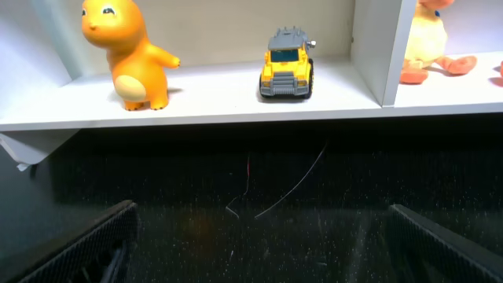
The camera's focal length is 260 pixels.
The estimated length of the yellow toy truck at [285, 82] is 81 millimeters.
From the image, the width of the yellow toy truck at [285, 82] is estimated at 57 millimeters.
